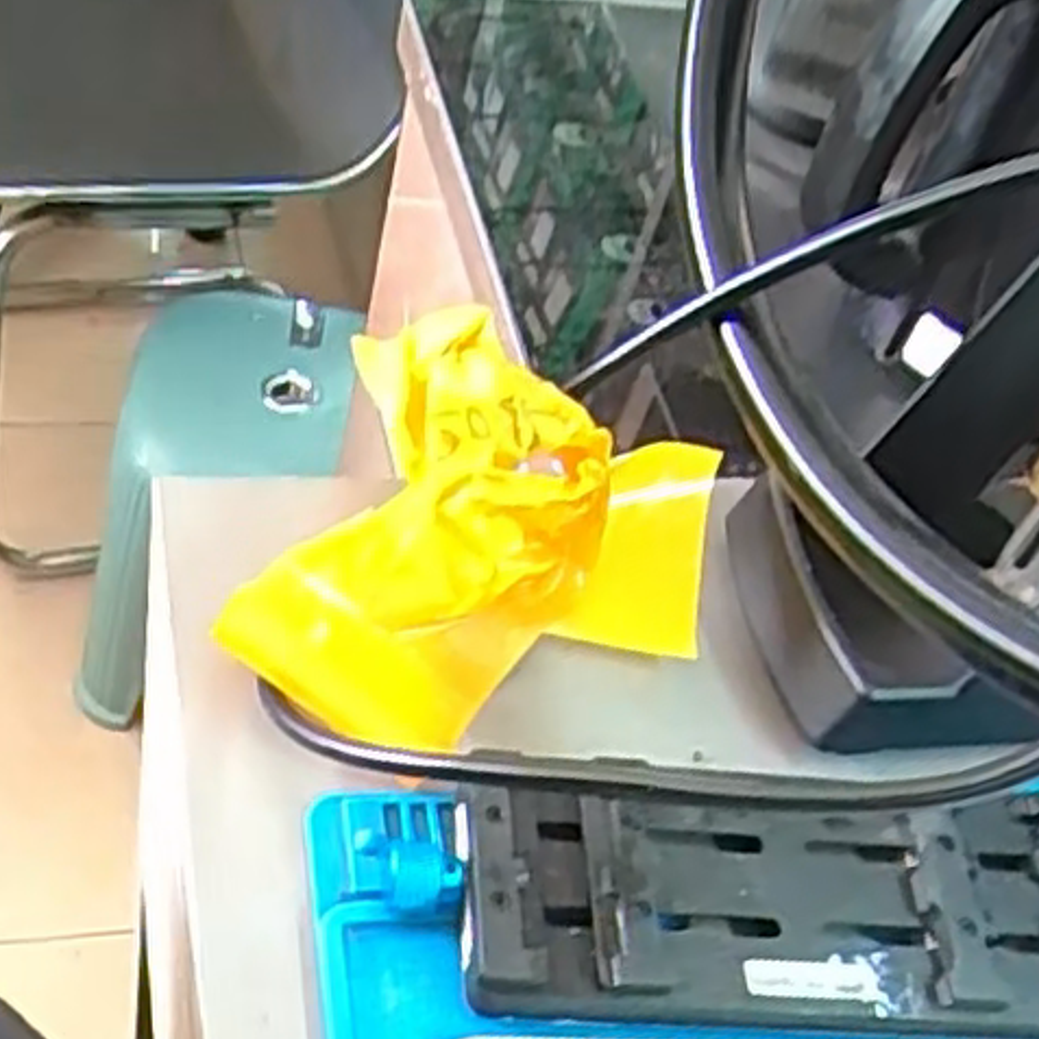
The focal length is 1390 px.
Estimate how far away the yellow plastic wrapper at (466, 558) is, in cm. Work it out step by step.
Endpoints: (492, 319), (297, 713)
Actual span ≈ 11.0 cm
Span in the image = sqrt((492 - 297)^2 + (713 - 319)^2) = 440 px
Depth = focal length * actual span / span in the image = 1390 * 11.0 / 440 = 34.8 cm
